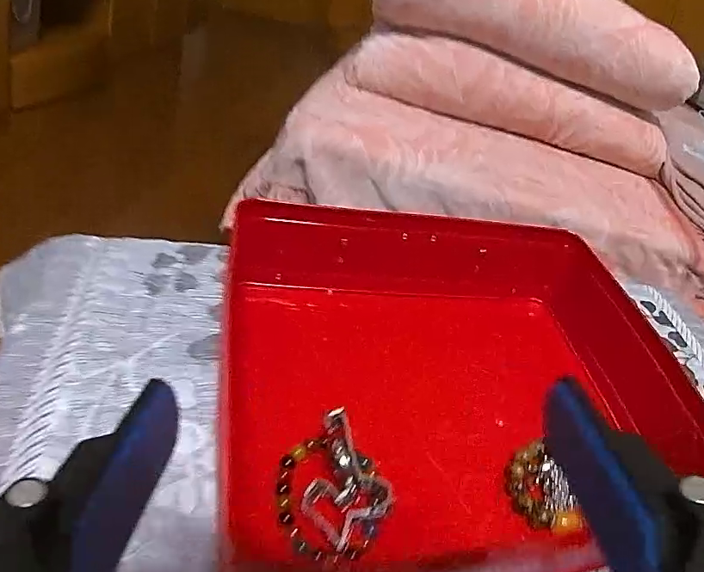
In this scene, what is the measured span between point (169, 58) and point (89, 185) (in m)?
1.284

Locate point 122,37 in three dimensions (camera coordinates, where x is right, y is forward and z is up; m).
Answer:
(-1.002, 1.945, 1.051)

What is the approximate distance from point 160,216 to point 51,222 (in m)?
0.286

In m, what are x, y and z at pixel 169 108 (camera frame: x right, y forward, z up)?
(-0.679, 1.789, 0.642)

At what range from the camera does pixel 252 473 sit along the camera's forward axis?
246mm

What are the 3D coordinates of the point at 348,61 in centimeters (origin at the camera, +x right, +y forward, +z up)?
(-0.9, 96.6, 43.6)

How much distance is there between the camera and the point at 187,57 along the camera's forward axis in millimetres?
2341

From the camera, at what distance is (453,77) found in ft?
2.778

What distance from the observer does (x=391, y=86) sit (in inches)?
34.69

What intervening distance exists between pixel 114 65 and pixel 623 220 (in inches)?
81.68

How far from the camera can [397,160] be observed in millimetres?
743

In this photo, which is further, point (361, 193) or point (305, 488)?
point (361, 193)

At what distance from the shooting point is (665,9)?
8.474ft

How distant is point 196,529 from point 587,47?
0.894 metres

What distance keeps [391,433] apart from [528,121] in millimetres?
752

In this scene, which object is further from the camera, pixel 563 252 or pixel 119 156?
pixel 119 156

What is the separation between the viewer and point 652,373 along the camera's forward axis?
286 mm

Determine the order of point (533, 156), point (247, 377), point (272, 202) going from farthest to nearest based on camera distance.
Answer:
point (533, 156)
point (272, 202)
point (247, 377)

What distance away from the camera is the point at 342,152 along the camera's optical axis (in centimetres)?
74.2

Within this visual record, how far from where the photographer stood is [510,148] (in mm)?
857

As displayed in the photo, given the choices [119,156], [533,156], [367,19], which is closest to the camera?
[533,156]

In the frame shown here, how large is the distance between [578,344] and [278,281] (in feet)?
0.731
